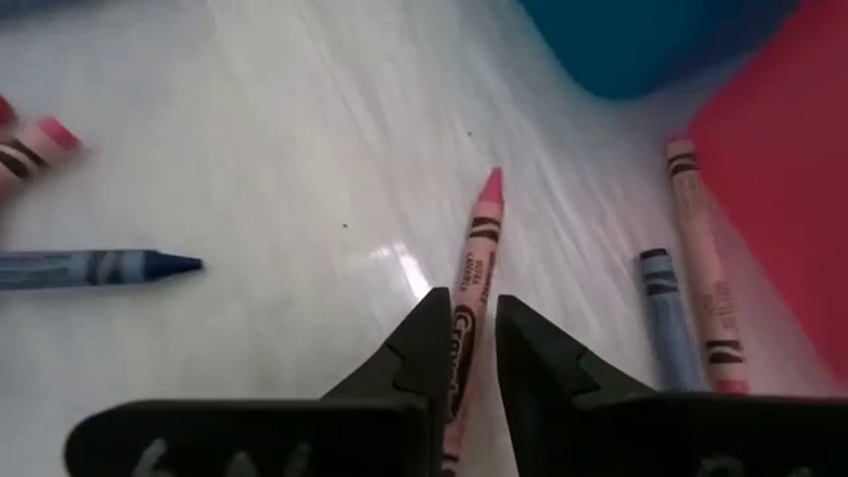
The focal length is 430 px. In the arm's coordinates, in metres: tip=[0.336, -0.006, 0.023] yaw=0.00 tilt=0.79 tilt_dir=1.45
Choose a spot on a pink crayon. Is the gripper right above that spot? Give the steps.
Pink crayon: pixel (473, 270)
Where the gripper would land: (465, 316)
Gap right in the picture ≈ 0.002 m
Gap up in the picture ≈ 0.013 m
Picture right, in the arm's axes = (cos(yaw), sin(yaw)) = (cos(0.00), sin(0.00)) = (1.000, 0.000)
Picture up, in the arm's axes = (-sin(yaw), cos(yaw)) = (0.000, 1.000)
Move = gap right × picture right + gap up × picture up = 0.002 × (1.000, 0.000) + 0.013 × (0.000, 1.000) = (0.002, 0.013) m
Target = tip + move = (0.336, -0.006) + (0.002, 0.013) = (0.338, 0.007) m
Distance to move = √(0.002² + 0.013²) = 0.013 m
Lined up (within 0.02 m)? 0.013 < 0.02, so yes
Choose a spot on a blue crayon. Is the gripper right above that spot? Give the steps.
Blue crayon: pixel (98, 269)
Where the gripper would land: (465, 316)
Gap right in the picture ≈ -0.087 m
Gap up in the picture ≈ 0.005 m
Picture right, in the arm's axes = (cos(yaw), sin(yaw)) = (cos(0.00), sin(0.00)) = (1.000, 0.000)
Picture up, in the arm's axes = (-sin(yaw), cos(yaw)) = (0.000, 1.000)
Move = gap right × picture right + gap up × picture up = -0.087 × (1.000, 0.000) + 0.005 × (0.000, 1.000) = (-0.087, 0.005) m
Target = tip + move = (0.336, -0.006) + (-0.087, 0.005) = (0.249, -0.001) m
Distance to move = √((-0.087)² + 0.005²) = 0.087 m
Lined up (within 0.02 m)? 0.087 ≥ 0.02, so no
